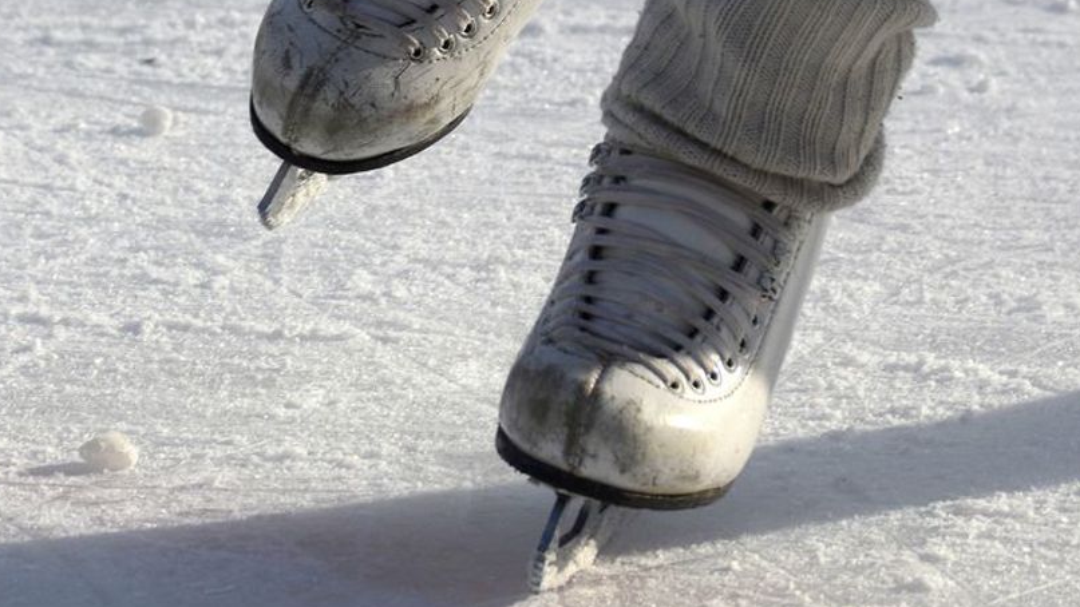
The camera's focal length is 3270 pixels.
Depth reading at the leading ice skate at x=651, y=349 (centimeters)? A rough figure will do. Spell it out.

one hundred twenty-one centimetres

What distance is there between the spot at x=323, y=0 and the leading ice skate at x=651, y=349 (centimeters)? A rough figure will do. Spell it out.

twenty-two centimetres

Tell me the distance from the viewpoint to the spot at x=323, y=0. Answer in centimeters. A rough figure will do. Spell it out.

one hundred thirty-four centimetres

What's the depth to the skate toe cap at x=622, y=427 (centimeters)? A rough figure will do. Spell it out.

one hundred nineteen centimetres

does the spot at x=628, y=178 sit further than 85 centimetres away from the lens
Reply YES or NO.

YES

